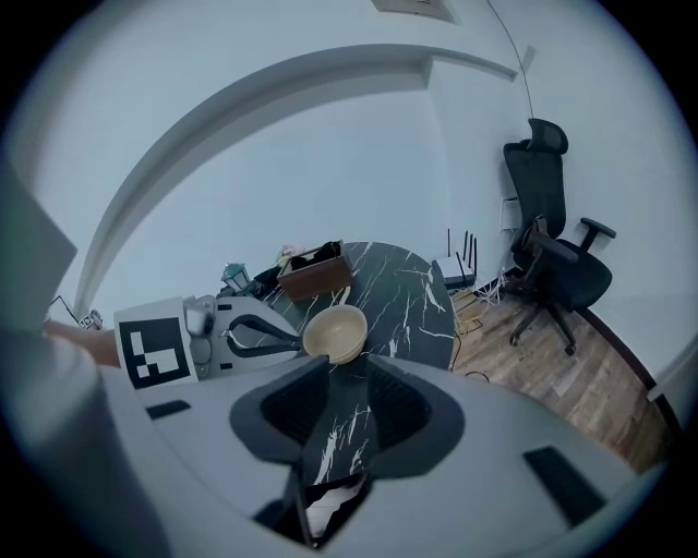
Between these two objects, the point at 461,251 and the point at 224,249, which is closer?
the point at 224,249

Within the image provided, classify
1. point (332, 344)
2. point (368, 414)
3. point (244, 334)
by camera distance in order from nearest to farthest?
point (368, 414), point (332, 344), point (244, 334)

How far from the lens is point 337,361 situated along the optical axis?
231 mm

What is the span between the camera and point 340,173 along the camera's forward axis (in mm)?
635

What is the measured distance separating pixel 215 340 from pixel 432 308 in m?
0.35

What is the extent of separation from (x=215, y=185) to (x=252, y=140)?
0.848ft

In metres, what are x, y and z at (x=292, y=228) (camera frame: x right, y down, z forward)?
(-0.253, -0.221, 0.714)

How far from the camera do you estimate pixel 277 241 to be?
73.0 cm

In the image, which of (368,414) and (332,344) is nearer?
(368,414)

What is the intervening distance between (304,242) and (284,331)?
2.030 feet

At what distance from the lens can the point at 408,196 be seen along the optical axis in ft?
2.36

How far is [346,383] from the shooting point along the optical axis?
0.794 ft

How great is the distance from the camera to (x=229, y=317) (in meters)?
0.16

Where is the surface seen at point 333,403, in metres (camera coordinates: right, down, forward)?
(-0.023, 0.198, 0.218)

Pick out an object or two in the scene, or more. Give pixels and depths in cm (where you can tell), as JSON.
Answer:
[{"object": "bowl", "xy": [336, 334], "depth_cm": 31.7}, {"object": "brown open box", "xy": [315, 270], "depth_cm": 42.5}, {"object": "black office chair", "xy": [553, 244]}]

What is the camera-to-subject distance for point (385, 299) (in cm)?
37.4

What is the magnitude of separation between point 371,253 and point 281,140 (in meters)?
0.59

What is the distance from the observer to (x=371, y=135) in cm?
57.0
